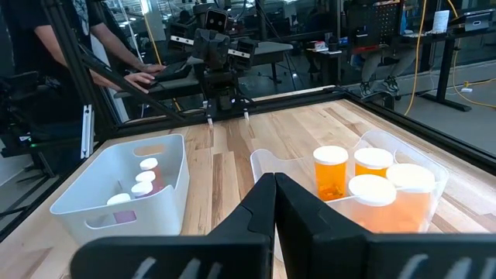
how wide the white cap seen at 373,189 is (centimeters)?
4.4 centimeters

